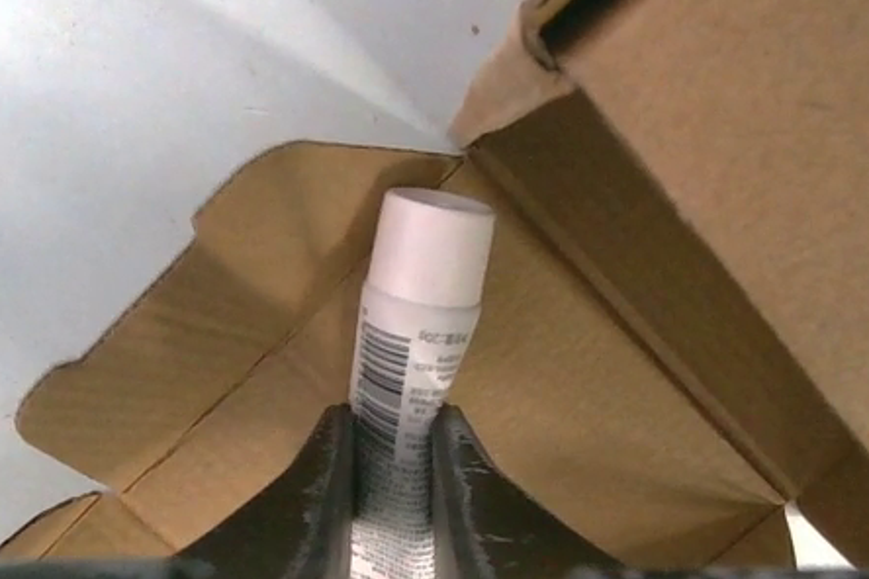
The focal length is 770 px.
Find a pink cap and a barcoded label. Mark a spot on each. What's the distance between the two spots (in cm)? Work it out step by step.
Pink cap: pixel (433, 237), depth ≈ 12.8 cm
Barcoded label: pixel (382, 351), depth ≈ 13.4 cm
Offset in the image plane ≈ 2.1 cm
Depth offset = 13.4 - 12.8 = 0.6 cm
Distance = √(offset in the image plane² + depth offset²) = √(2.1² + 0.6²) = 2.2 cm
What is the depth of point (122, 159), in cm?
14.6
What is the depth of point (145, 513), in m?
0.159
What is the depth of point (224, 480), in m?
0.158
